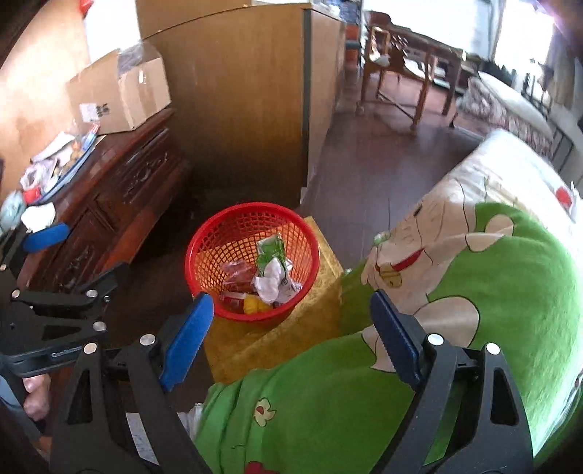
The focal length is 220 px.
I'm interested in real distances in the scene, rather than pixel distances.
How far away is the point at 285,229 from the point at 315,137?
0.50m

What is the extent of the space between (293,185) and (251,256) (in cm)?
37.1

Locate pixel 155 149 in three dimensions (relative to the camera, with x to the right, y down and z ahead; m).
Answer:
(-0.396, -0.241, 0.529)

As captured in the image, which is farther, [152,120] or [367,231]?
[367,231]

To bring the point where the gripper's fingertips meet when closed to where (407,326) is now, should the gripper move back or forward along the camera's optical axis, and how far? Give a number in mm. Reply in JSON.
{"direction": "back", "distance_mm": 53}

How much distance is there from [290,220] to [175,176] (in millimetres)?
499

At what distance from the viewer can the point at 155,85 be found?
46.3 centimetres

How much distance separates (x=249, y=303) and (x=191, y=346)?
0.29 m

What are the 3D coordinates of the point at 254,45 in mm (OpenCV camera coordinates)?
(-94, -469, 411)

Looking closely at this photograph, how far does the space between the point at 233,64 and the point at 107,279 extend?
597 mm

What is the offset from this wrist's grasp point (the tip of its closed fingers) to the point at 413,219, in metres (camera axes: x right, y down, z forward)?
(0.134, -0.052, 0.095)

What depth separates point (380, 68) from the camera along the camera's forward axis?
1048 millimetres

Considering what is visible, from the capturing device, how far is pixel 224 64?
46.3 cm

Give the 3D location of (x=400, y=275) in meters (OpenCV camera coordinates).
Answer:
(0.107, 0.042, 0.202)

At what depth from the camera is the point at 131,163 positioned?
46.0 cm

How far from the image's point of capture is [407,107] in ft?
4.69

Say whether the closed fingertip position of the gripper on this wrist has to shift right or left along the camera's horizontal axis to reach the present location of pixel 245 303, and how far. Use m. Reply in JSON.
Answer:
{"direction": "left", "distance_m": 0.083}

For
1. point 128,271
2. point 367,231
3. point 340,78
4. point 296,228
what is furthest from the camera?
point 340,78

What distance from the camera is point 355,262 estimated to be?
0.70 meters

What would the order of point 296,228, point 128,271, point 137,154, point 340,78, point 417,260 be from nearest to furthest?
point 128,271 → point 417,260 → point 296,228 → point 137,154 → point 340,78

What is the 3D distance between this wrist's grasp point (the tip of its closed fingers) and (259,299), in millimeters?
263

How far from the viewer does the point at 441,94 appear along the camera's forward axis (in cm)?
206.9

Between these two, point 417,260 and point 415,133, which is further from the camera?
point 415,133

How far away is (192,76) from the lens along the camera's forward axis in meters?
0.50

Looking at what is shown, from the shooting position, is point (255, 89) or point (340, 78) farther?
point (340, 78)

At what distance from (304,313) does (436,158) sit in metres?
1.22

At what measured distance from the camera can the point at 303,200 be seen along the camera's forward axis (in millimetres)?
873
